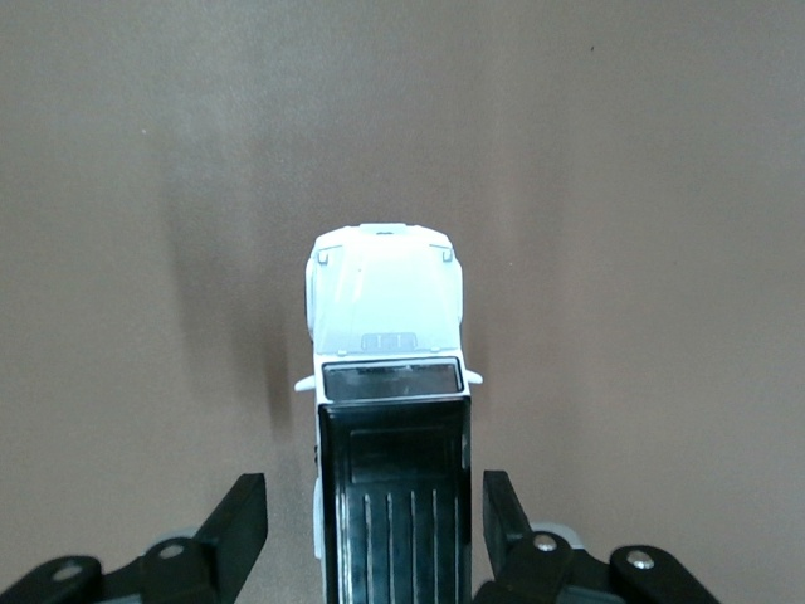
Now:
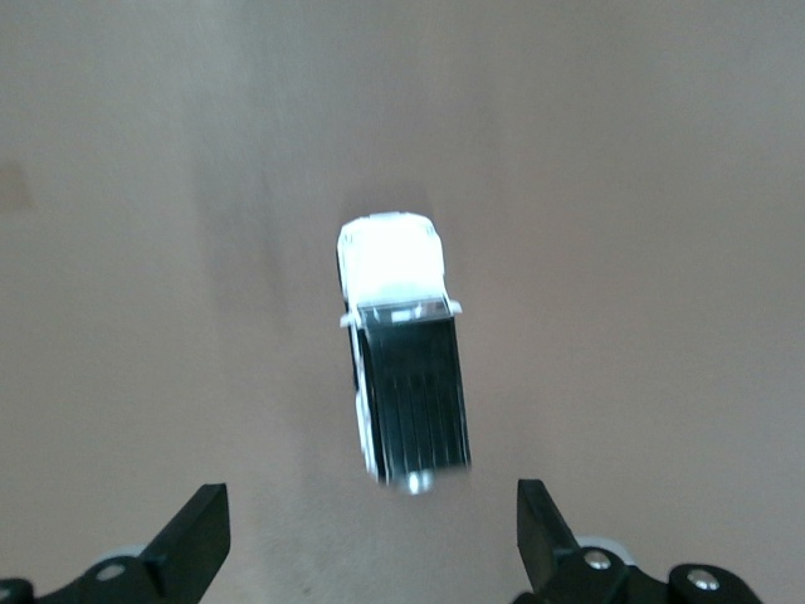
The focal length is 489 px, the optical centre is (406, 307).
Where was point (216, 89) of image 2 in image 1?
[185, 293]
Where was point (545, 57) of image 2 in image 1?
[654, 252]
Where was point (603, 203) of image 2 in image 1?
[707, 452]
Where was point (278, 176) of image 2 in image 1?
[266, 416]
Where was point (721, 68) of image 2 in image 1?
out of view
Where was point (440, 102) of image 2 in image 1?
[502, 315]
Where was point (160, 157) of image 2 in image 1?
[100, 387]
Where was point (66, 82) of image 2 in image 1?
out of view
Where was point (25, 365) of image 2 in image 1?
out of view
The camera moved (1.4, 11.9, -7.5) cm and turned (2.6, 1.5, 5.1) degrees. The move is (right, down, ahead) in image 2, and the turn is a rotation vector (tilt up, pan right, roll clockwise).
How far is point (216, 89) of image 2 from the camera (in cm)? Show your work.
In image 1: (185, 293)
Lens distortion: small
With the camera's turn undone = (185, 293) rotated by (-2.6, -1.5, -5.1) degrees = (170, 336)
Disparity in y = 336 - 89 = 247 px
Pixels from centre = 336 - 307 = 29 px
Depth = (focal length * move down - pixels from centre * move ahead) / disparity = (489 * 11.9 - 29 * (-7.5)) / 247 = (5819.1 - (-217.5)) / 247 = 6036.6 / 247 = 24.4 cm
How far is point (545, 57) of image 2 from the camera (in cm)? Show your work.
In image 1: (654, 252)
Lens distortion: small
With the camera's turn undone = (654, 252) rotated by (-2.6, -1.5, -5.1) degrees = (632, 254)
Disparity in y = 254 - 57 = 197 px
Pixels from centre = 254 - 307 = -53 px
Depth = (focal length * move down - pixels from centre * move ahead) / disparity = (489 * 11.9 - (-53) * (-7.5)) / 197 = (5819.1 - 397.5) / 197 = 5421.6 / 197 = 27.5 cm
